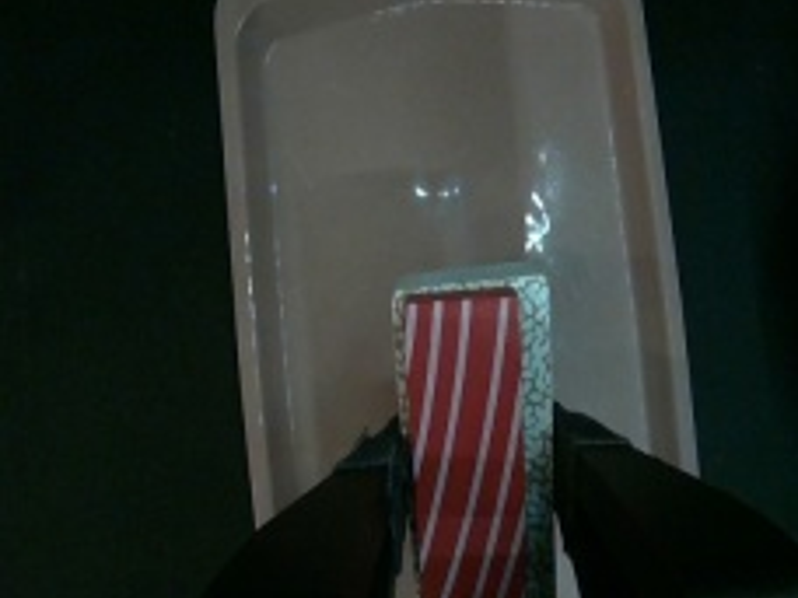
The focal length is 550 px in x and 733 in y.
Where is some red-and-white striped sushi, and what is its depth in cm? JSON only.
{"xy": [474, 491], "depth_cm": 11.3}
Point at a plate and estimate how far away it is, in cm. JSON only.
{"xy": [421, 71], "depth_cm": 22.2}
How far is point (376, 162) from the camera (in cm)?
21.7
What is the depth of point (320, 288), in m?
0.211
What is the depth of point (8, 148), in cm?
20.3
